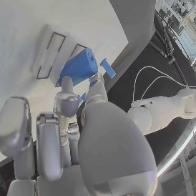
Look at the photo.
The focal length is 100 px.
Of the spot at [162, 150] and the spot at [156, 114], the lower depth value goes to the spot at [156, 114].
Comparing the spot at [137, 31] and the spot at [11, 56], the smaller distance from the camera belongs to the spot at [11, 56].
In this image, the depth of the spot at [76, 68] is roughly 12.8 cm.
